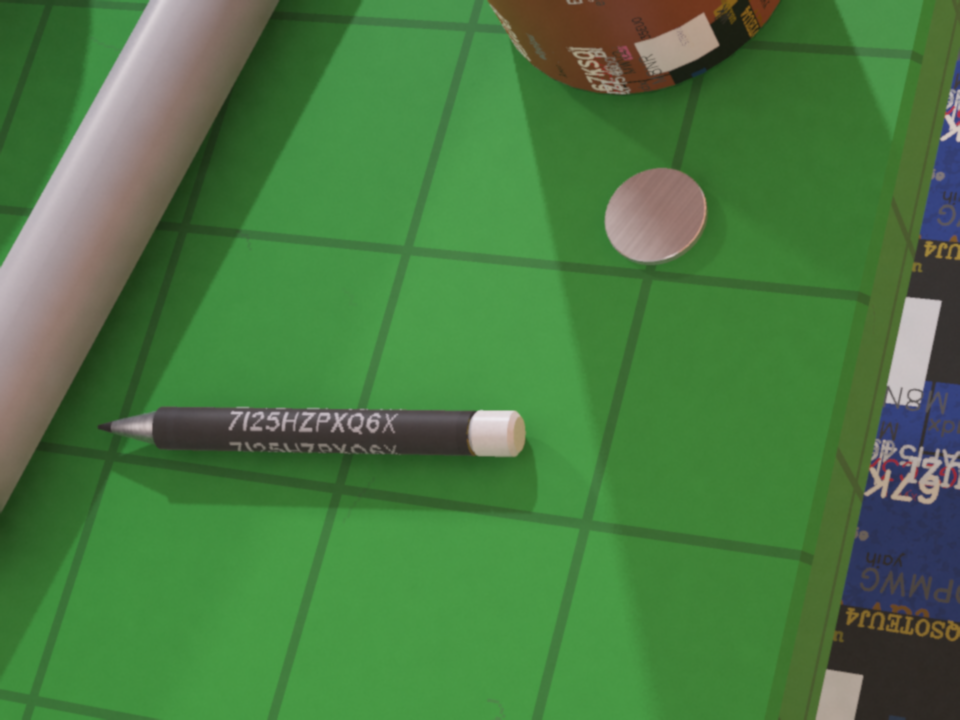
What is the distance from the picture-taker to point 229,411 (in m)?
0.515

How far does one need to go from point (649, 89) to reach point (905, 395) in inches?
34.65

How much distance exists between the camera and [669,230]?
0.506 m

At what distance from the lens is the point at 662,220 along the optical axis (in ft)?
1.664

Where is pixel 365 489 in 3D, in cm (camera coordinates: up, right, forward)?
(-2.6, -2.3, 50.7)

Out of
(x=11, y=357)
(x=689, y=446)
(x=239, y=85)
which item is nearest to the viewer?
(x=689, y=446)

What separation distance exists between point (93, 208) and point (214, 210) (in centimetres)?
3.0

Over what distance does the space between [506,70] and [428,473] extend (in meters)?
0.092

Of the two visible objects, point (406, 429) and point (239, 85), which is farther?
point (239, 85)

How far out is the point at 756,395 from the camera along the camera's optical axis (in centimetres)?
48.7

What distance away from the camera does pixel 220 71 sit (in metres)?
0.542

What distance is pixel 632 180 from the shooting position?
51.3 cm

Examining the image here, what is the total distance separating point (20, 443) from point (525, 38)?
133mm

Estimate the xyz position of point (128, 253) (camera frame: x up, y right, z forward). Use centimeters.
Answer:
(2.3, -7.4, 53.3)

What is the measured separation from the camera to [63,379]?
1.728 ft

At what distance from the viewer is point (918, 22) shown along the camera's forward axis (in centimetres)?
50.9
